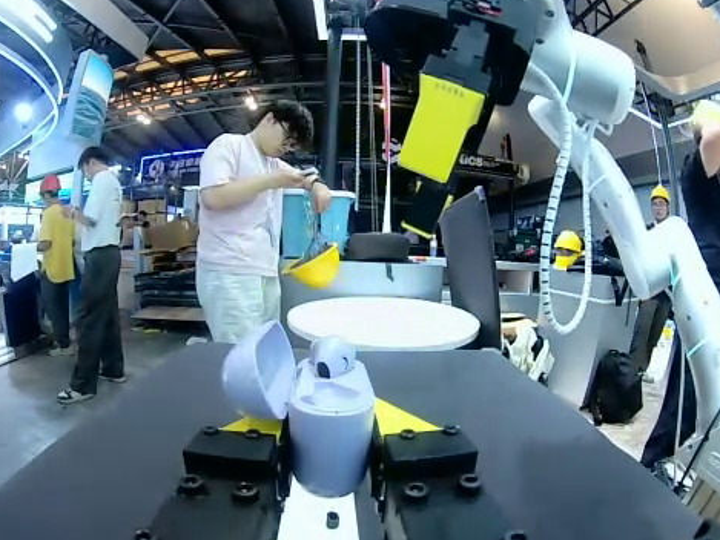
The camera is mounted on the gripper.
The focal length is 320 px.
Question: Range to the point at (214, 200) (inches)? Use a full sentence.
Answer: The point at (214, 200) has a depth from the camera of 38.4 inches.

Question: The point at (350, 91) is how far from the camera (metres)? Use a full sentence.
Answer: The depth of the point at (350, 91) is 5.161 metres.

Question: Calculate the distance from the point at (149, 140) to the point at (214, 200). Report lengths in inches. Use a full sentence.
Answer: Going straight from the point at (149, 140) to the point at (214, 200) covers 234.8 inches.

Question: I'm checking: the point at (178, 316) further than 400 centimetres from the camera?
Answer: no

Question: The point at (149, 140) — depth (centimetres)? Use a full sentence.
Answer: From the lens, the point at (149, 140) is about 505.7 centimetres away.

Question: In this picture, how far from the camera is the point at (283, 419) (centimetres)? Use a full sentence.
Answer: The range from the camera to the point at (283, 419) is 8.9 centimetres.

